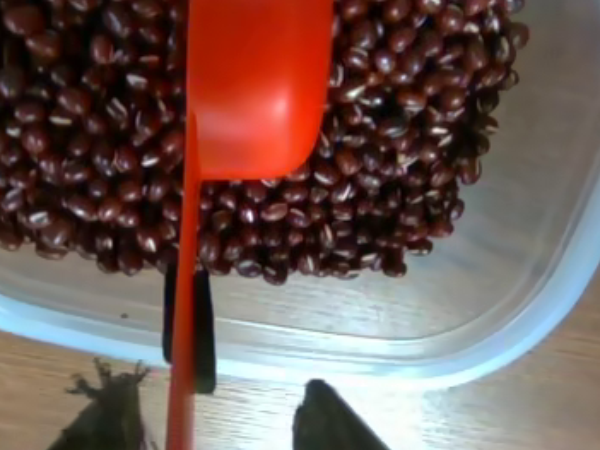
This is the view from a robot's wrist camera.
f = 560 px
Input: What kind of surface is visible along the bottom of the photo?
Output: A light wooden surface
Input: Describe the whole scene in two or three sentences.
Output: A clear plastic container holding many small, shiny, dark reddish-brown beans sits on a light wooden surface. A bright red-orange scoop lies over the beans, with its handle reaching past the container's rim. Dark, blurry gripper tips show at the bottom edge of the photo.
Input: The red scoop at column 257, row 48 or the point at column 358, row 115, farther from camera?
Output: The point at column 358, row 115
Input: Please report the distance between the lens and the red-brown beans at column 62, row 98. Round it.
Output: 5 inches
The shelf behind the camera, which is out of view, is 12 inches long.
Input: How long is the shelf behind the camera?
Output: The shelf behind the camera is 12 inches long.
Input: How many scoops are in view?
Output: One scoop
